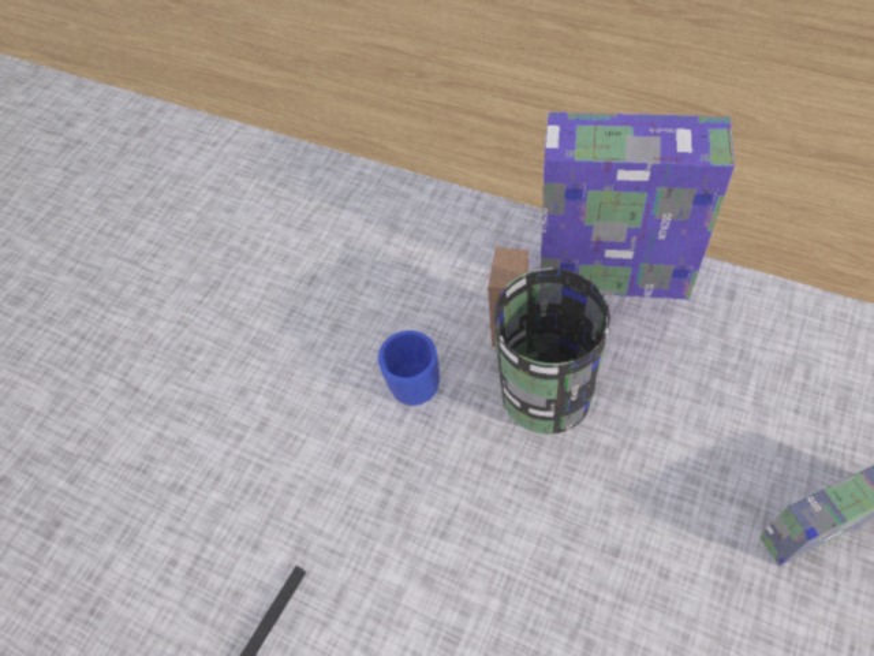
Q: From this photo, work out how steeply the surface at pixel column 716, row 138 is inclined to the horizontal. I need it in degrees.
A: 0
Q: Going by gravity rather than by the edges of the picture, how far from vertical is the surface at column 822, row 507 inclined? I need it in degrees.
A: 90
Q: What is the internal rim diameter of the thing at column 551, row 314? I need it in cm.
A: 9.4
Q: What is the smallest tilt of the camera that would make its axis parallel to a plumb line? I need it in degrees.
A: 32
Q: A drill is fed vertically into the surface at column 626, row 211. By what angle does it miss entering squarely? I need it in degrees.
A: 90
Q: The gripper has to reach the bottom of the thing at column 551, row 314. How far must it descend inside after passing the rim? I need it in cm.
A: 13.9
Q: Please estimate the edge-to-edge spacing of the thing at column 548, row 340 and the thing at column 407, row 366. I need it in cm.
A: 6.0
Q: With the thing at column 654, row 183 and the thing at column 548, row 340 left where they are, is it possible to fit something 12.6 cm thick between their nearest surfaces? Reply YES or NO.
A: NO
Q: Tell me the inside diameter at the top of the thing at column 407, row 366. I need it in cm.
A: 4.8
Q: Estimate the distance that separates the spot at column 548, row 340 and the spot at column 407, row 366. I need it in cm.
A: 14.7
